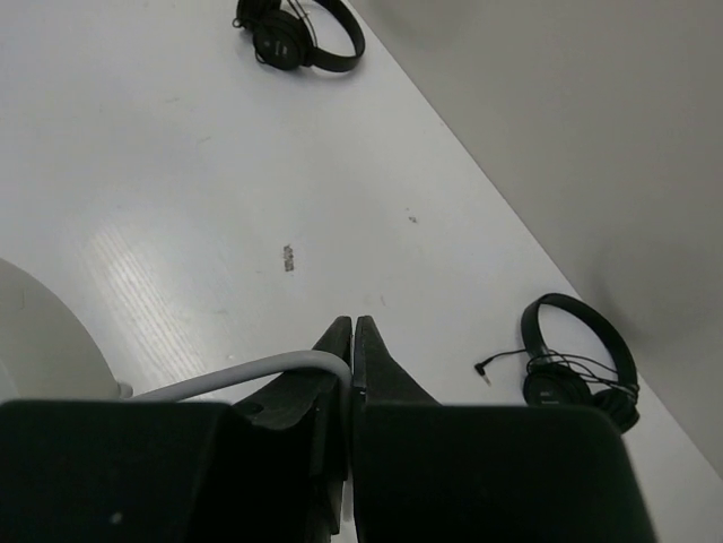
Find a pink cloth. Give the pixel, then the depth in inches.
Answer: I don't see any pink cloth in this image.
